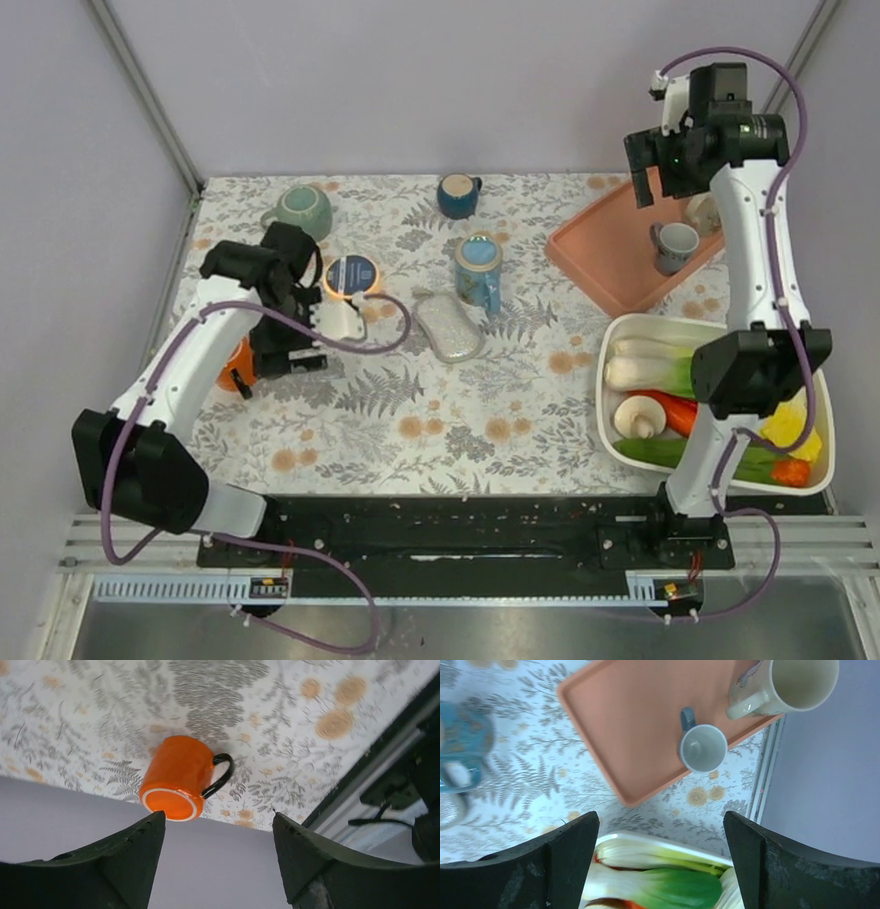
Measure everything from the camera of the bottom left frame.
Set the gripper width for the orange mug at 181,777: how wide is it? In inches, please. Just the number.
3.4

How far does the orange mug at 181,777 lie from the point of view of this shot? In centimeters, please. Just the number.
25.9

